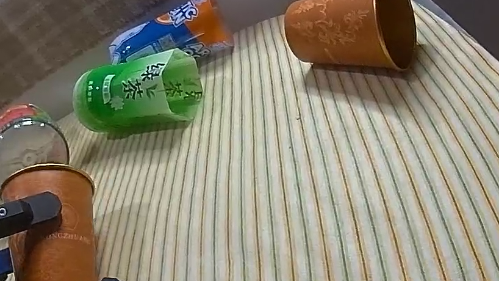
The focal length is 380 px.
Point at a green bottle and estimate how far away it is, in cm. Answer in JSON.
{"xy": [150, 90], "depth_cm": 29.9}
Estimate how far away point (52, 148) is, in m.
0.343
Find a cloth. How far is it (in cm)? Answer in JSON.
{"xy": [431, 184], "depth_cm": 18.4}
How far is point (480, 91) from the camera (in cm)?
20.2
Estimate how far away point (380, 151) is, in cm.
21.5
